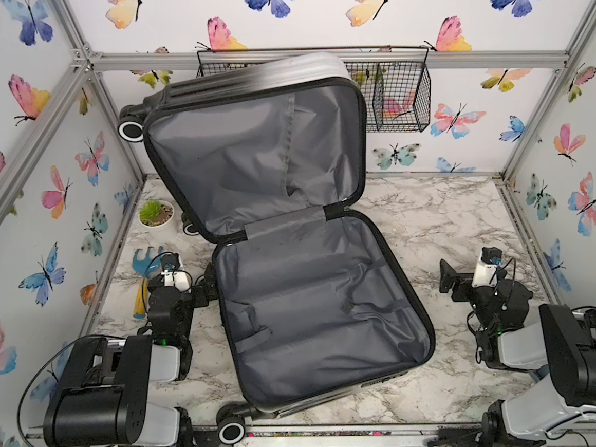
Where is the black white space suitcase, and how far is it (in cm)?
(315, 296), 94.9 cm
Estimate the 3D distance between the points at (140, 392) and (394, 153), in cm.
97.7
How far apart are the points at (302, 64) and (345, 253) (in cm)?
51.8
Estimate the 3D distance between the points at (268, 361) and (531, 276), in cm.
70.2
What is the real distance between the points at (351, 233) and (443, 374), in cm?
39.0
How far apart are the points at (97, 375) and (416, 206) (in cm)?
91.4
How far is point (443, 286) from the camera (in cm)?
86.1
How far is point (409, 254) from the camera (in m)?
1.053
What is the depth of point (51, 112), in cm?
81.0
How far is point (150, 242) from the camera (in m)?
1.071
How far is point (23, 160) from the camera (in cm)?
71.3
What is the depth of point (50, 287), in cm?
86.4
